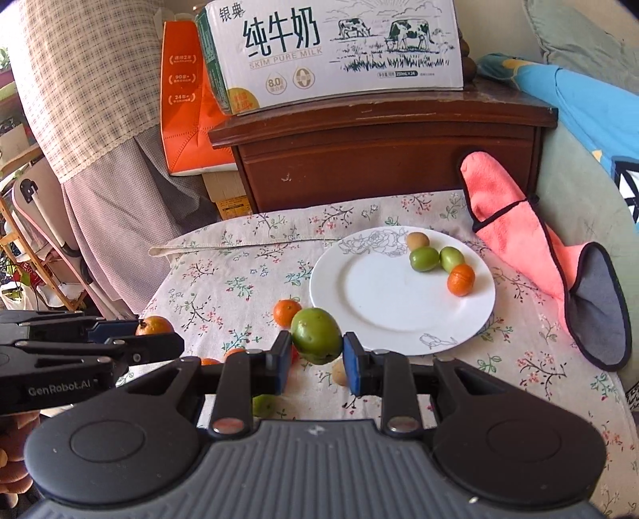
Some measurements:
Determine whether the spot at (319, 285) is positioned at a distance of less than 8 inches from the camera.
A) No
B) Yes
A
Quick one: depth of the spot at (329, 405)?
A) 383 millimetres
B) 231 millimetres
B
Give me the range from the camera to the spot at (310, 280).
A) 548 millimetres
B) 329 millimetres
B
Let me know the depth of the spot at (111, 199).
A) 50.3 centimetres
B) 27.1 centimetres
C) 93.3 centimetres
A
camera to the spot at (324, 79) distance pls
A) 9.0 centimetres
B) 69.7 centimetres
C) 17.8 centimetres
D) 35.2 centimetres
D
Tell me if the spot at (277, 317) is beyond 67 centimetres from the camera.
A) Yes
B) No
B
